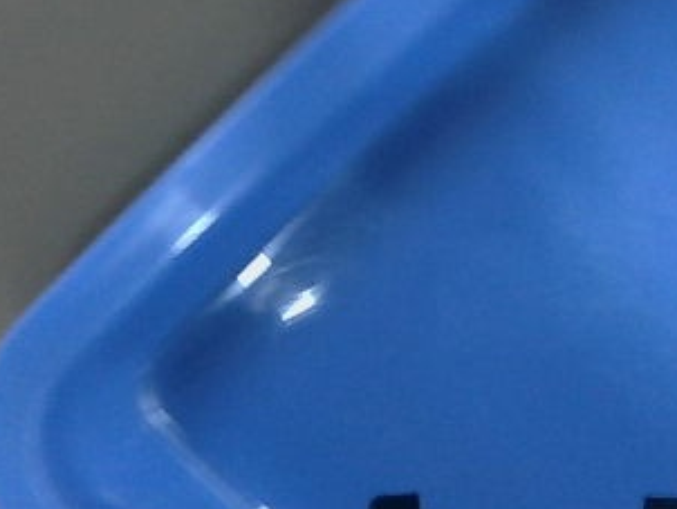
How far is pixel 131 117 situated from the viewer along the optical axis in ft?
0.681

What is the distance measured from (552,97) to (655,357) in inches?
2.33

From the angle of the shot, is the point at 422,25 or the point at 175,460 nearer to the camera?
the point at 422,25

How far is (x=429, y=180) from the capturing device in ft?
0.676

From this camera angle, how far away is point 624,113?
0.651 ft

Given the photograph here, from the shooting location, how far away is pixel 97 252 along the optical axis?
0.706 feet

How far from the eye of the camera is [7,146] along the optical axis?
0.211 metres

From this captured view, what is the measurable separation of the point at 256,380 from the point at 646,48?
0.104 metres

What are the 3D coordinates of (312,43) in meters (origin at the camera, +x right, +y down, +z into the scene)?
(-0.005, -0.040, 0.198)

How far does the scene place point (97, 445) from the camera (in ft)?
0.747

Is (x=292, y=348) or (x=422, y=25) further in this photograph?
(x=292, y=348)

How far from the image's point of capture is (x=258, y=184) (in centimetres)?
20.7

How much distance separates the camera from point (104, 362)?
0.222m

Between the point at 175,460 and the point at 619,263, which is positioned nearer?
the point at 619,263

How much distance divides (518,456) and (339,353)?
0.145 ft

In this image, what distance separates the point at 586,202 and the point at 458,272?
3.0 cm

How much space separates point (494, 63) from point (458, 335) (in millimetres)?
57

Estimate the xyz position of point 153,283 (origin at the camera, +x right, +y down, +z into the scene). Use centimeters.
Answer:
(-3.7, 0.6, 21.6)

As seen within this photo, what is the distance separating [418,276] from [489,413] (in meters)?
0.034

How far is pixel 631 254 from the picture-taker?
207mm

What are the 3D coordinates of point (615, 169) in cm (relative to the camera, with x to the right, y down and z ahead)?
(5.5, -1.7, 20.2)
